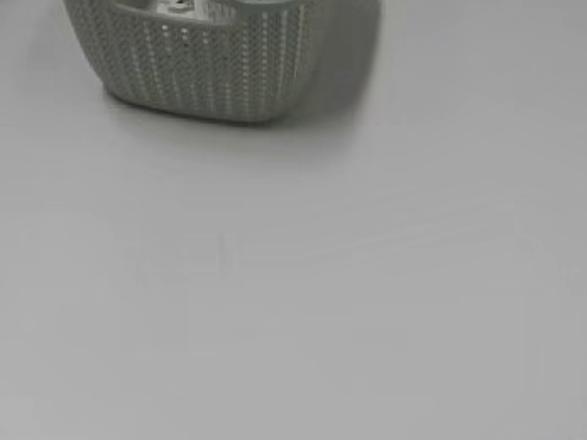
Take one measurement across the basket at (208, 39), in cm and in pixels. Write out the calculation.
Real size ≈ 13.4 cm
Opposite edges: (80, 42), (322, 42)
Size in pixels = 322 − 80 = 242 px
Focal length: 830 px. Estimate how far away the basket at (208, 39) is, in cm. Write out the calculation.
Distance = focal length × real size / size in pixels = 830 × 13.4 / 242 = 46.0 cm
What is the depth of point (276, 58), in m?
0.461
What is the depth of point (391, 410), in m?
0.393
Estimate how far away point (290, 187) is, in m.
0.475
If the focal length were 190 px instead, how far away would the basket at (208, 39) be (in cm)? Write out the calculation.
Distance = focal length × real size / size in pixels = 190 × 13.4 / 242 = 10.5 cm
